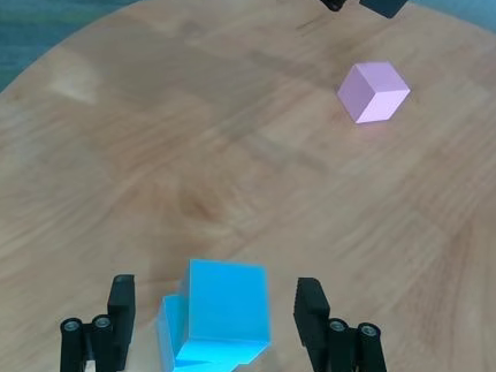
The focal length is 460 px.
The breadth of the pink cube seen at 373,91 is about 1.7 in.
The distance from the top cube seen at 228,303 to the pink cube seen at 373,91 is 8.2 in.
